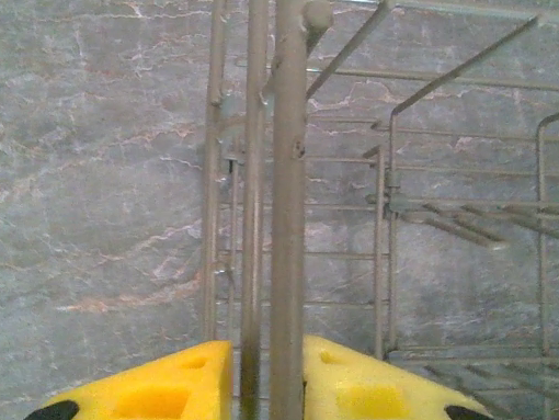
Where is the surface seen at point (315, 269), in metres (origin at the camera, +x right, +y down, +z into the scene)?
(0.025, 0.042, 0.310)

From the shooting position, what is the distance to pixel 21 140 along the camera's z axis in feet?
0.915

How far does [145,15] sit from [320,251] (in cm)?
21.2

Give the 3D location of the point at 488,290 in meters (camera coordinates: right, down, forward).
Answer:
(0.157, 0.060, 0.334)

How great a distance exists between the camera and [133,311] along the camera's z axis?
0.284 meters

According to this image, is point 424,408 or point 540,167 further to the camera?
point 540,167

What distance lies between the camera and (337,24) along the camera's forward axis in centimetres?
32.9

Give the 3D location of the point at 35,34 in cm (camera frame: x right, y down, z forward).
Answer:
(-17.0, -12.2, 28.6)

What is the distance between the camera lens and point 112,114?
11.48 inches

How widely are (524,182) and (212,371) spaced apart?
343 millimetres

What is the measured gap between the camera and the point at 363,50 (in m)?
0.331

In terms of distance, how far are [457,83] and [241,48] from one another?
0.562ft

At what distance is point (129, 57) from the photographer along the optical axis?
0.297m

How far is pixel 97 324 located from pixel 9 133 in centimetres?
14.1

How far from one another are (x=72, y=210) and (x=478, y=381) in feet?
1.067

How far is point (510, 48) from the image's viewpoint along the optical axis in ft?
1.168

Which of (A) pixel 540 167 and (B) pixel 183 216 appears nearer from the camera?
(B) pixel 183 216

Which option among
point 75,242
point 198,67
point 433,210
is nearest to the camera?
point 75,242

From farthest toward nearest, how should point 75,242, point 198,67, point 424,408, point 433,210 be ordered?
point 433,210 > point 198,67 > point 75,242 > point 424,408

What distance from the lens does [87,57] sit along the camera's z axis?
0.956ft

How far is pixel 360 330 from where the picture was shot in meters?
0.313

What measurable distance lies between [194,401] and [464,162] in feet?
1.053

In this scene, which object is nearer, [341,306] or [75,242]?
[75,242]
